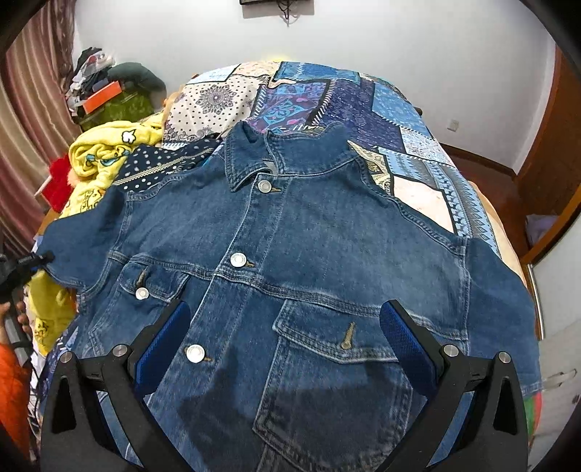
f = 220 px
1. whats closer to the camera the denim jacket at 291,254 or the crumpled blanket at 105,153
a: the crumpled blanket b: the denim jacket
b
2. whats closer to the camera the spot at 127,261 or the spot at 393,112
a: the spot at 127,261 b: the spot at 393,112
a
3. whats closer to the camera the spot at 118,258 or the spot at 202,344
a: the spot at 202,344 b: the spot at 118,258
a
4. whats closer to the camera the spot at 271,52 or the spot at 343,336
a: the spot at 343,336 b: the spot at 271,52
a
